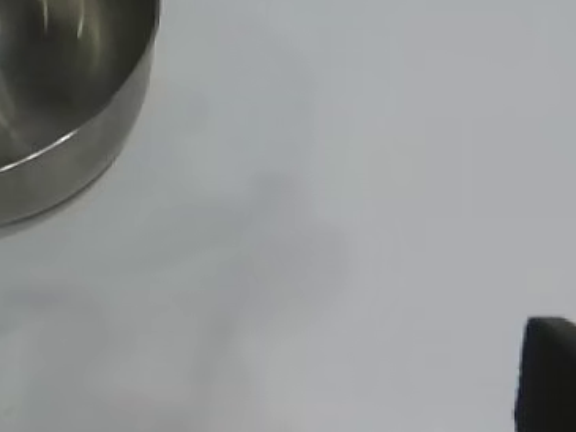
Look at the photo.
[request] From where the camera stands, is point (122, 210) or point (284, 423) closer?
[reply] point (284, 423)
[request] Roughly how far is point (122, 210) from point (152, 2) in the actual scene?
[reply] approx. 5 in
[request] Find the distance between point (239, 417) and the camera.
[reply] approx. 15 in
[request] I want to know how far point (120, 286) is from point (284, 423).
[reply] approx. 4 in
